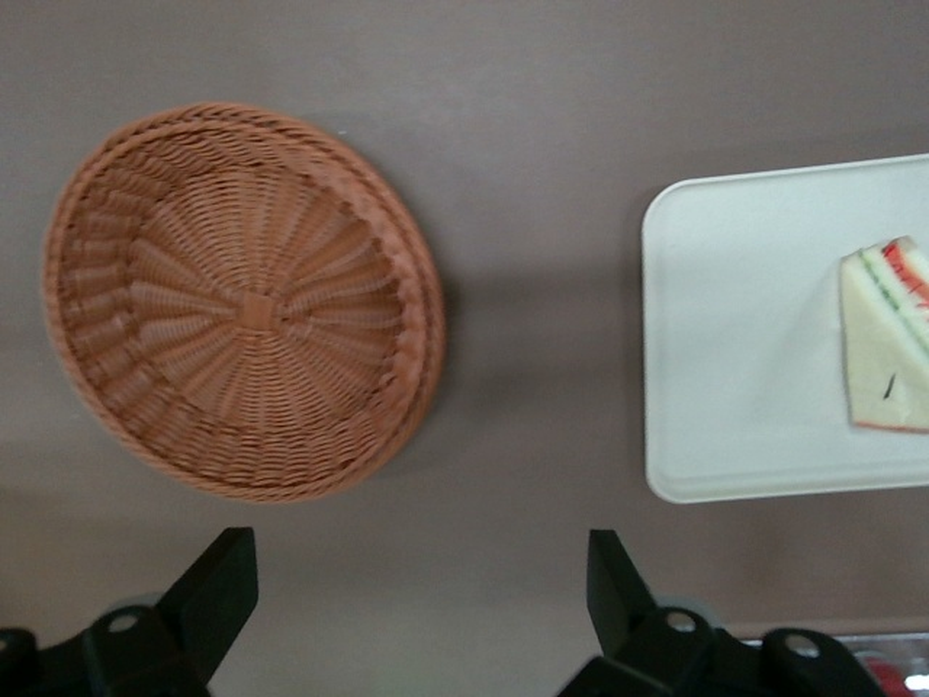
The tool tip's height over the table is 30.0 cm.
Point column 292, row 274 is 1.7 cm above the table.
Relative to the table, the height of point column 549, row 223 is 0.0 cm.
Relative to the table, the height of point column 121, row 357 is 2.7 cm.
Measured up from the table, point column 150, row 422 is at 3.8 cm.
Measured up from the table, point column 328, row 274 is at 1.7 cm.
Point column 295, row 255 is 1.8 cm above the table.
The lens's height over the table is 43.9 cm.
